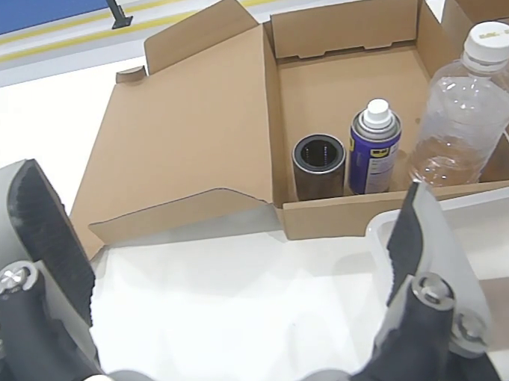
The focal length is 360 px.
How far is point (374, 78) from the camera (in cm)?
48.7
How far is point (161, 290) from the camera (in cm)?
37.0
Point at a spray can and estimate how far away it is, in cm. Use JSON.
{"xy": [374, 131], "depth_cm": 31.2}
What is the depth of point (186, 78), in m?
0.523
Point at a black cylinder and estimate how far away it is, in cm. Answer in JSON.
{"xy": [318, 156], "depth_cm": 36.6}
